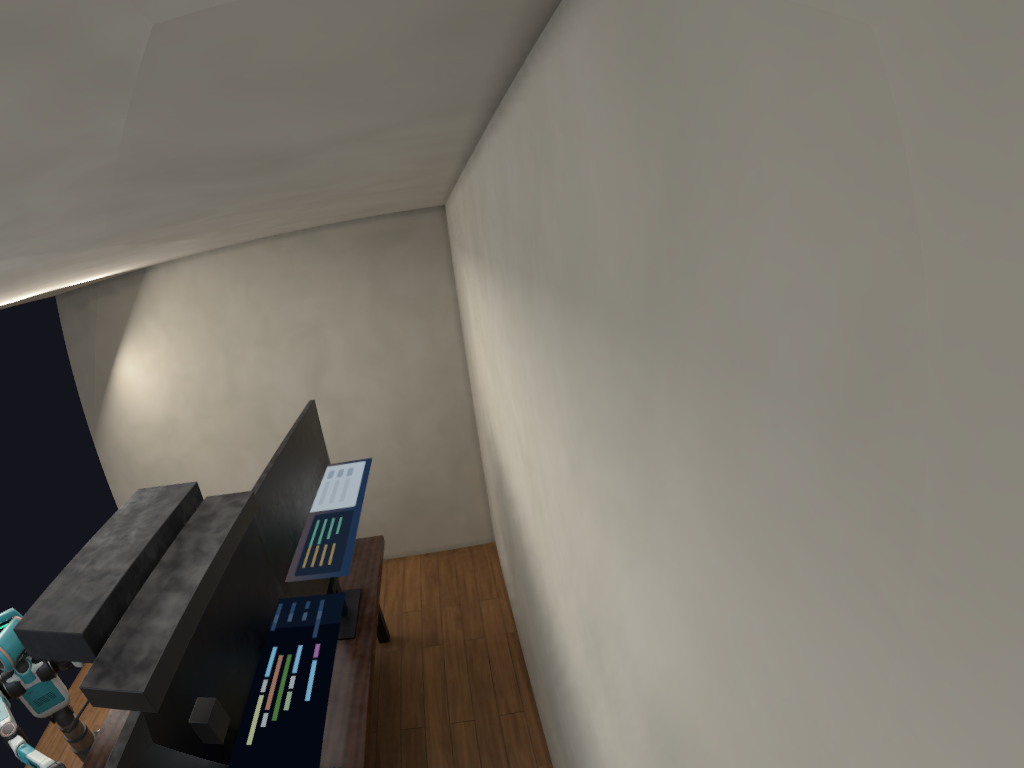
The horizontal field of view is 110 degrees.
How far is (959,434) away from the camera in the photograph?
0.372ft

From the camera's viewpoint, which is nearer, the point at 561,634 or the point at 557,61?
the point at 557,61

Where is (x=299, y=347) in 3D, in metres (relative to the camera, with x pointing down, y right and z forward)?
(-0.244, -1.423, 3.362)

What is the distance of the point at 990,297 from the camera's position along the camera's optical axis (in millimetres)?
97

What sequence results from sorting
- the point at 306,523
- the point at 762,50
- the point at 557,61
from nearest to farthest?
the point at 762,50
the point at 557,61
the point at 306,523

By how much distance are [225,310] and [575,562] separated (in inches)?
128.88

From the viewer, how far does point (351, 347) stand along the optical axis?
342.0 cm

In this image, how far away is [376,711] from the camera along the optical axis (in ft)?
7.997

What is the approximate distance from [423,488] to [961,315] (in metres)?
3.826

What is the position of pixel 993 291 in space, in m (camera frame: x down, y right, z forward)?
(-0.024, 0.124, 0.095)

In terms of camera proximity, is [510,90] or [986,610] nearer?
[986,610]

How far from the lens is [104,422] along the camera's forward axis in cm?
323.7

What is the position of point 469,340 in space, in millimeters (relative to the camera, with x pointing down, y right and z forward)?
(-228, -223, 2778)

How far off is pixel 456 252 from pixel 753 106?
8.618 ft

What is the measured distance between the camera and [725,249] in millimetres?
233

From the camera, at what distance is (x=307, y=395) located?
345.7cm

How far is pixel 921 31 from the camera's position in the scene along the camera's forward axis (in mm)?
92

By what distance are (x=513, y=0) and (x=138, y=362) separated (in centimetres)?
390.3

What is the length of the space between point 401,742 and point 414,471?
1.919 m

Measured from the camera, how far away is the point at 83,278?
2.289 m

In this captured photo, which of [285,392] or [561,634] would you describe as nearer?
[561,634]

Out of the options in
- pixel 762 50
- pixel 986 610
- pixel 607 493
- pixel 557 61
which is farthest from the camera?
pixel 607 493

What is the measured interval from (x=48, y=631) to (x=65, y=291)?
3614 mm
